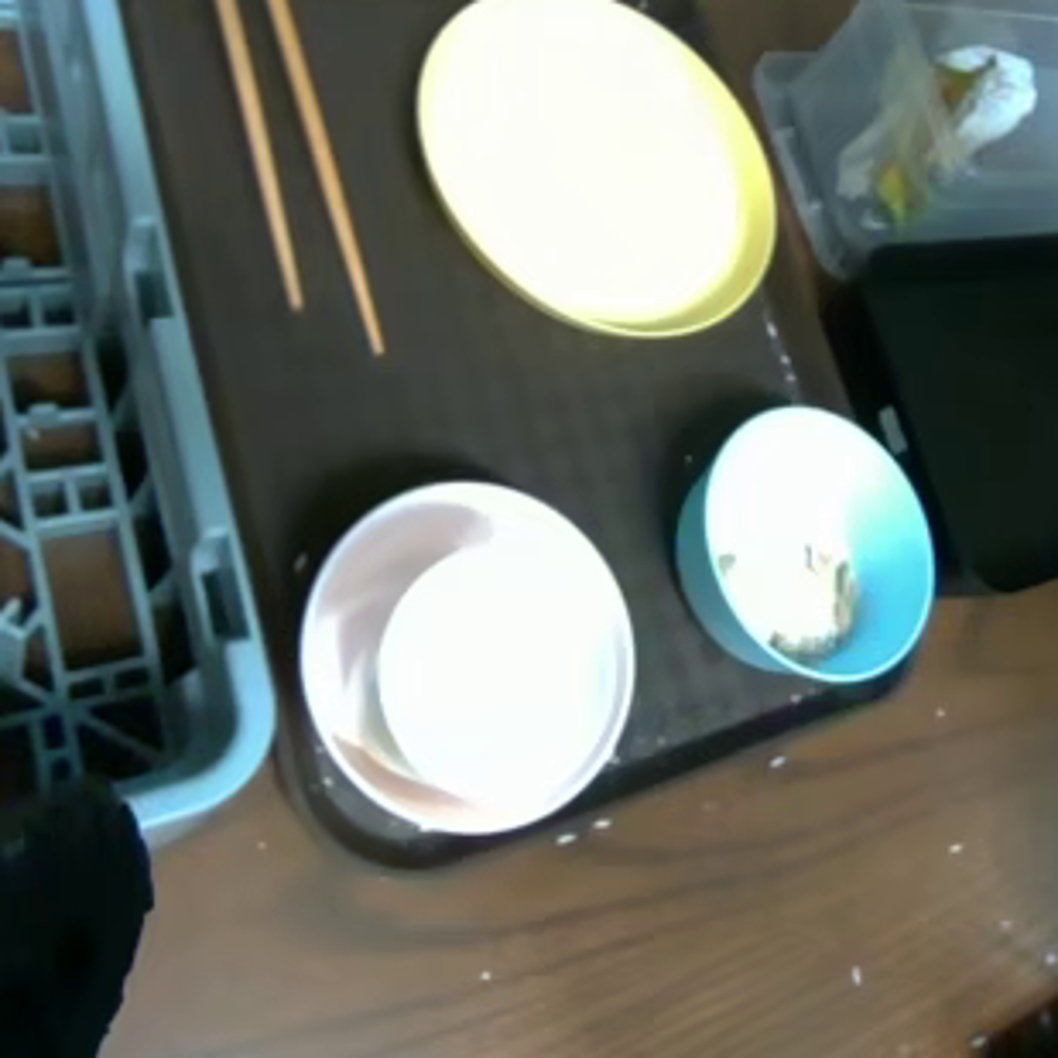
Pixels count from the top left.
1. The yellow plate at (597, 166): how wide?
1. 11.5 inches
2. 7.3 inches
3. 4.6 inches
2
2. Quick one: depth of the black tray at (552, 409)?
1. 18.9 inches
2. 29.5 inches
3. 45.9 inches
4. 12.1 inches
1
